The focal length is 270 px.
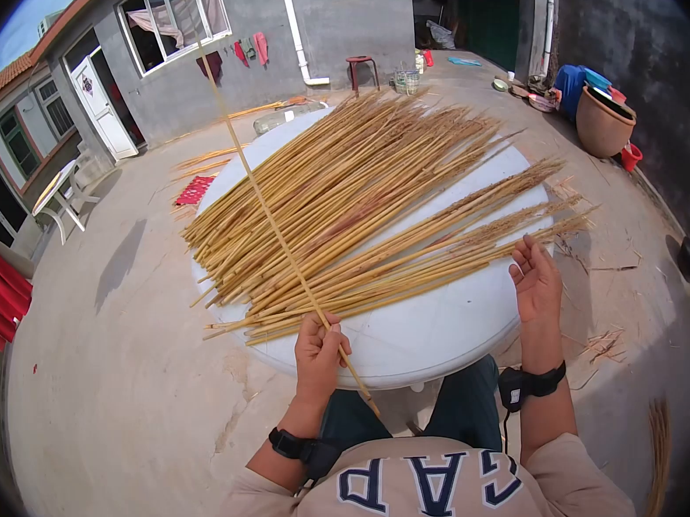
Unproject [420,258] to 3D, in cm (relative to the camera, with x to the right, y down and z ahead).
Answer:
(13.0, -0.1, 45.3)

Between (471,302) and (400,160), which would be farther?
(400,160)

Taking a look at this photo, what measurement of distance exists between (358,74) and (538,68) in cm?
279.8

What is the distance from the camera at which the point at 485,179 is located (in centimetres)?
55.0

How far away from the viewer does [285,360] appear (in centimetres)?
39.1

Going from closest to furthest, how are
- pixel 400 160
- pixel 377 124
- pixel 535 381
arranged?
pixel 535 381
pixel 400 160
pixel 377 124

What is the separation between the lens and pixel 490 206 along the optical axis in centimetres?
49.2

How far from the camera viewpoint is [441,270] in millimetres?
435

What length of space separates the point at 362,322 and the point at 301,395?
0.151m

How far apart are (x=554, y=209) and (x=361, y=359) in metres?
0.529

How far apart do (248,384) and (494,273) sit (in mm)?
1060

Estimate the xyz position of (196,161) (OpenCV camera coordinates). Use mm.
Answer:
(-1410, -912, 2152)

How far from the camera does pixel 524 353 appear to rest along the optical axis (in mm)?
309

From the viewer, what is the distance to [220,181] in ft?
2.189

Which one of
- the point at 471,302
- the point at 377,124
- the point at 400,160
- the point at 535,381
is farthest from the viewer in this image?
the point at 377,124

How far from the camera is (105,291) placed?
1431mm

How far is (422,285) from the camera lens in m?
0.426

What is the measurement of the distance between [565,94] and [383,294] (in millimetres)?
3489

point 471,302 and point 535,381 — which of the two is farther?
point 471,302

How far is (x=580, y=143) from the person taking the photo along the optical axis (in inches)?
70.53

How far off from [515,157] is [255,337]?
0.760 meters

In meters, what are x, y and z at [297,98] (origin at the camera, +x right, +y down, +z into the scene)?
(-0.547, -1.817, 2.644)
